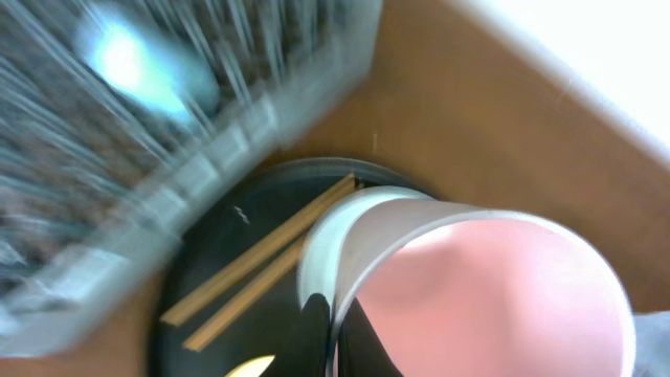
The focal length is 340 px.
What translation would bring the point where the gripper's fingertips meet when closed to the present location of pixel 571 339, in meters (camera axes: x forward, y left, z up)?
(0.003, -0.069, -0.009)

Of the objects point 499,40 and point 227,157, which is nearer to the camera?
point 227,157

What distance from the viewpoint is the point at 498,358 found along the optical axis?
0.12 metres

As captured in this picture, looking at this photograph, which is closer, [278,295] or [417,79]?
[278,295]

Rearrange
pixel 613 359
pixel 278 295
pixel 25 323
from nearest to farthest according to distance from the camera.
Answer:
1. pixel 613 359
2. pixel 25 323
3. pixel 278 295

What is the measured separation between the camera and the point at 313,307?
83 millimetres

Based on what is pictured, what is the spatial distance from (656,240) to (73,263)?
0.59m

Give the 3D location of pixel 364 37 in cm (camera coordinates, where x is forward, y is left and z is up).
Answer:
(36.5, -3.5, 16.2)

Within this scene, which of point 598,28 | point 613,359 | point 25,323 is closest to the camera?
point 613,359

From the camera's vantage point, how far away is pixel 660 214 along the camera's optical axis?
1.304 feet

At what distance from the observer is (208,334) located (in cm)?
33.1

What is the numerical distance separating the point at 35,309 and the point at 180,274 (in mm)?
112

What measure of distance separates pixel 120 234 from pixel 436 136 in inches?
13.13

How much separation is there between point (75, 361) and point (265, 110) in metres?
0.30

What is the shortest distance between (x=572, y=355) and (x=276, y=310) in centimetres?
28.4

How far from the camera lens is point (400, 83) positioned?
0.41 meters

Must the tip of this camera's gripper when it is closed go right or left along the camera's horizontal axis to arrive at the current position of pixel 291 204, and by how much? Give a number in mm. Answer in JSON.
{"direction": "left", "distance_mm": 43}

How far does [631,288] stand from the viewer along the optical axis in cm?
37.6

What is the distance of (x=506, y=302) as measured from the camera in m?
0.12

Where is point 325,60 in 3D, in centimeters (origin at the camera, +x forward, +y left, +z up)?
(33.3, 0.7, 12.5)

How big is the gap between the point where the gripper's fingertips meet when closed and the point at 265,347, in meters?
0.28

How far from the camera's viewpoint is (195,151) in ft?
0.96

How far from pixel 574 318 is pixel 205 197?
31.1cm

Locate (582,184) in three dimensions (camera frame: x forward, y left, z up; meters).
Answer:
(0.399, -0.297, 0.003)

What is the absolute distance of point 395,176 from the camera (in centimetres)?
37.2

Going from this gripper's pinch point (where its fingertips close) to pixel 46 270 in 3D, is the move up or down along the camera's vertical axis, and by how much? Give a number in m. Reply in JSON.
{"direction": "down", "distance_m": 0.025}

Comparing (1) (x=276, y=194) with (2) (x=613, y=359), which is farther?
(1) (x=276, y=194)
